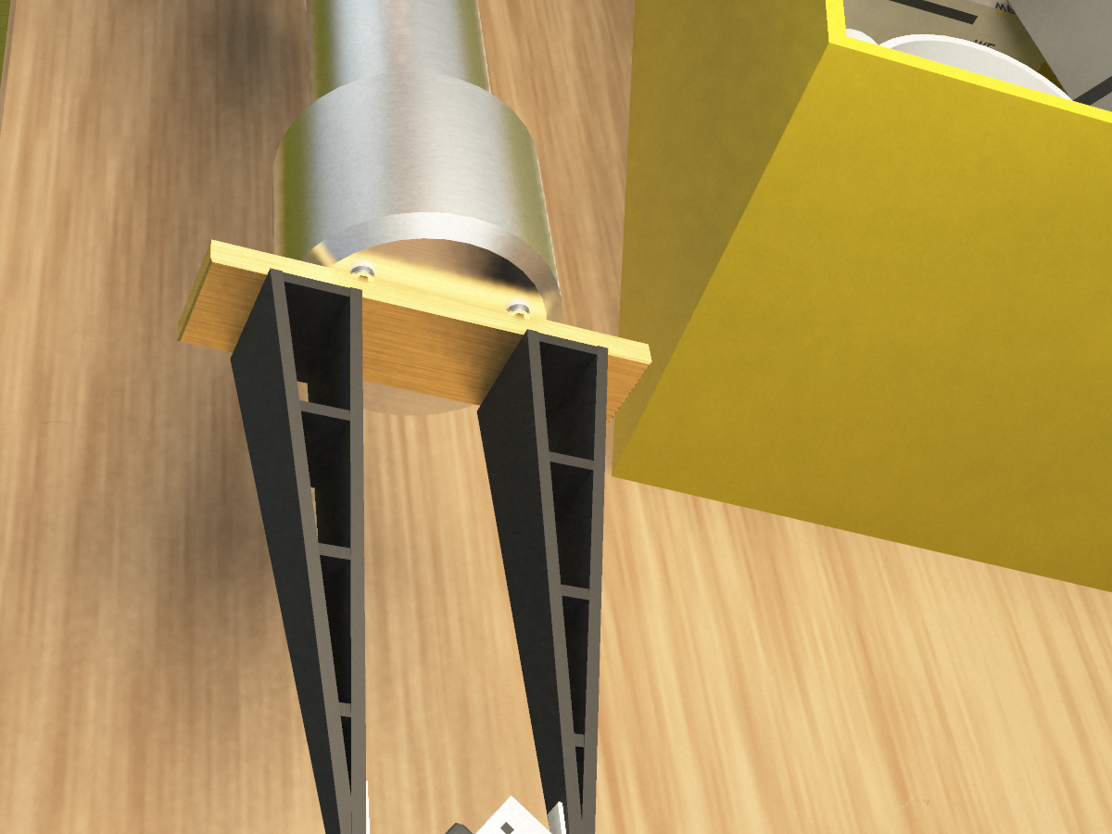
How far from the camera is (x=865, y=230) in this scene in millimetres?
426

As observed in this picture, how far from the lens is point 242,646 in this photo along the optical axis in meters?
0.432

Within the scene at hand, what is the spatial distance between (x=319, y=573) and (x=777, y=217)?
0.193 m

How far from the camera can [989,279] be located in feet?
1.430

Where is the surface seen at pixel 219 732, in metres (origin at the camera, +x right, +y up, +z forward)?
(-0.086, -0.080, 0.415)

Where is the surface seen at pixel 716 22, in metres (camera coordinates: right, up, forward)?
(0.050, 0.123, 0.510)

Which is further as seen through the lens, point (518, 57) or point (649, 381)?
point (518, 57)

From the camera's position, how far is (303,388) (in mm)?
495

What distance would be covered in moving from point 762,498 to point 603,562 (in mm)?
59

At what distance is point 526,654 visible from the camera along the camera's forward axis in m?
0.300

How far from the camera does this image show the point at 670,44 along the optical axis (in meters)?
0.578

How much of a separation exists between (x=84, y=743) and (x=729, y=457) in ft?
0.674

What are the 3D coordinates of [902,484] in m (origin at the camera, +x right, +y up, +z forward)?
(0.106, -0.021, 0.501)

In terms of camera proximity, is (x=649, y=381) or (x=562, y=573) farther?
(x=649, y=381)

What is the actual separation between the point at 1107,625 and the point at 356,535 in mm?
325

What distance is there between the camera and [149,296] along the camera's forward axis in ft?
1.643

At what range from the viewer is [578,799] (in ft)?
0.900

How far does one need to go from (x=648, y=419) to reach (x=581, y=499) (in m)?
0.169

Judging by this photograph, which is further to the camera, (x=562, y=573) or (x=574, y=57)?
(x=574, y=57)

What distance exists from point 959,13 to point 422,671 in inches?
13.59

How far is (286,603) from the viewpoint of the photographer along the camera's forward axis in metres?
0.284

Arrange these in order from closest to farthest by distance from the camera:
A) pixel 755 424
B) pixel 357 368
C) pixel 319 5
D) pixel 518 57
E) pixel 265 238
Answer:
pixel 357 368
pixel 319 5
pixel 755 424
pixel 265 238
pixel 518 57

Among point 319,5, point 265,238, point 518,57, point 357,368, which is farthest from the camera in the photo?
point 518,57
